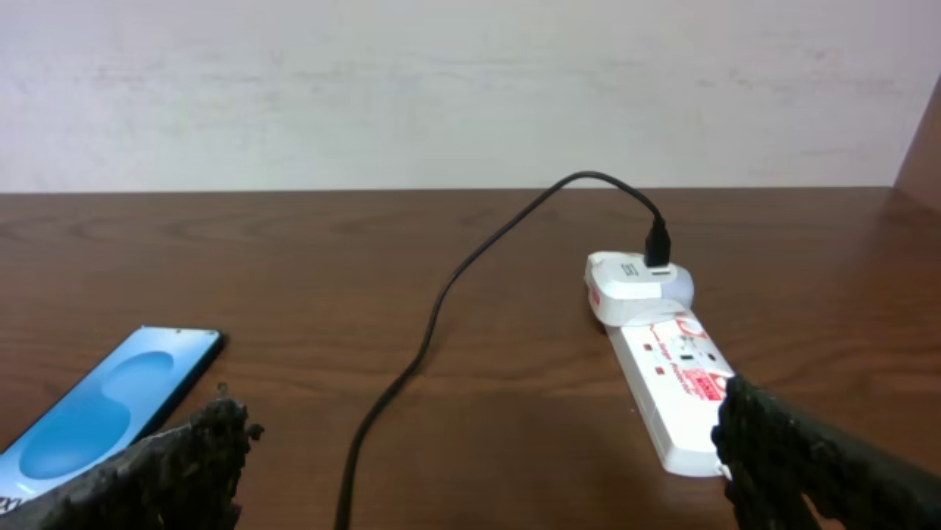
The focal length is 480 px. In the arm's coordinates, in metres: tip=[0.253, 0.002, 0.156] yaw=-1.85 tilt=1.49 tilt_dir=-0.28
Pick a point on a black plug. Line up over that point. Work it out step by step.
Black plug: pixel (657, 237)
Spot straight below the gripper: below the image
Offset right in the image: about 0.132 m
Offset up in the image: about 0.232 m
Image right, in the arm's axes = (cos(yaw), sin(yaw)) = (cos(-1.85), sin(-1.85)) = (-0.276, -0.961)
Image up, in the arm's axes = (-sin(yaw), cos(yaw)) = (0.961, -0.276)
Move = offset right * image right + offset up * image up = 0.132 * (-0.276, -0.961) + 0.232 * (0.961, -0.276) = (0.187, -0.191) m
New position = tip + move = (0.253, 0.002) + (0.187, -0.191) = (0.440, -0.189) m
Length of the move = sqrt(0.187^2 + (-0.191)^2) = 0.267 m
Lined up to begin with (within 0.02 m)? 0.267 >= 0.02, so no
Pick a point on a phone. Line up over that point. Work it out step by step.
Phone: pixel (119, 404)
Spot straight below the gripper: below the image
Offset right in the image: about -0.223 m
Offset up in the image: about 0.153 m
Image right, in the arm's axes = (cos(yaw), sin(yaw)) = (cos(-1.85), sin(-1.85)) = (-0.276, -0.961)
Image up, in the arm's axes = (-sin(yaw), cos(yaw)) = (0.961, -0.276)
Move = offset right * image right + offset up * image up = -0.223 * (-0.276, -0.961) + 0.153 * (0.961, -0.276) = (0.209, 0.172) m
New position = tip + move = (0.253, 0.002) + (0.209, 0.172) = (0.462, 0.174) m
Length of the move = sqrt(0.209^2 + 0.172^2) = 0.271 m
Lined up to begin with (within 0.02 m)? 0.271 >= 0.02, so no
